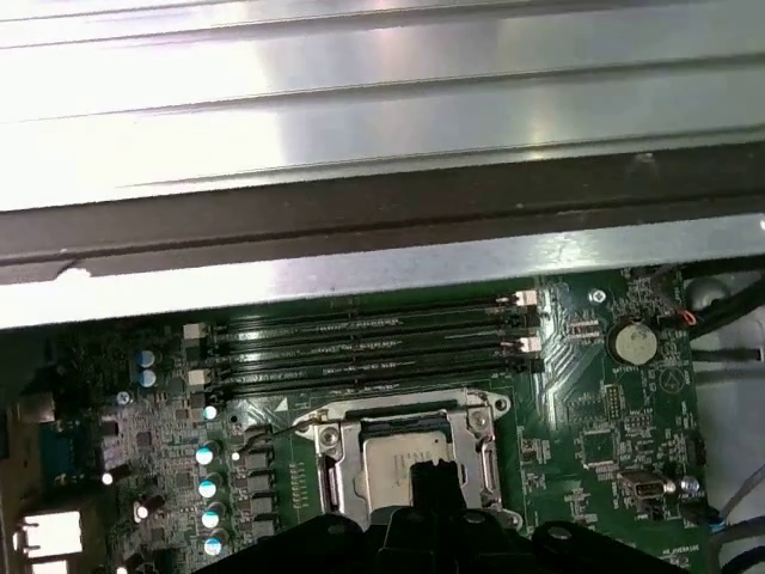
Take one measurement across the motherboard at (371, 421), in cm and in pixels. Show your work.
Real span ≈ 30.6 cm
Edge pixels: (40, 423), (697, 420)
Span in the image = √((697 - 40)² + (423 - 420)²) = 657 px
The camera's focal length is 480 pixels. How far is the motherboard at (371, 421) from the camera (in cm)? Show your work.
Depth = focal length × real span / span in the image = 480 × 30.6 / 657 = 22.4 cm
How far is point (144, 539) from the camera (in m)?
0.219
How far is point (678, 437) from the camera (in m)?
0.226
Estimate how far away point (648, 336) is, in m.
0.221
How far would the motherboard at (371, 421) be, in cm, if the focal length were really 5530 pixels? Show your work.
Depth = focal length × real span / span in the image = 5530 × 30.6 / 657 = 257.6 cm
